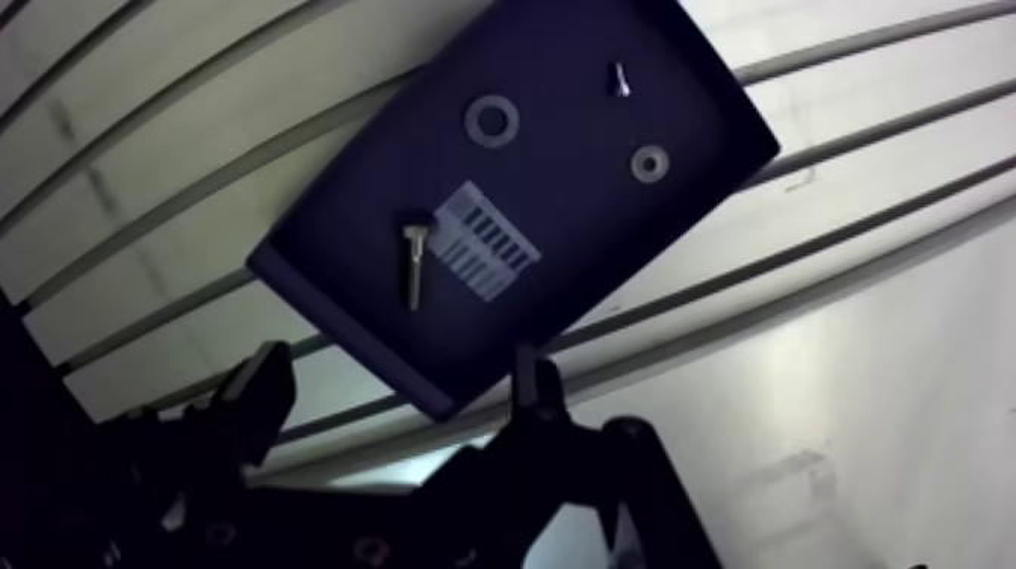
Taking the camera as the origin, where is the white label? Express it as x, y, z in centimetres along x right, y down, z forward.
=> (-1.1, -2.6, 26.8)
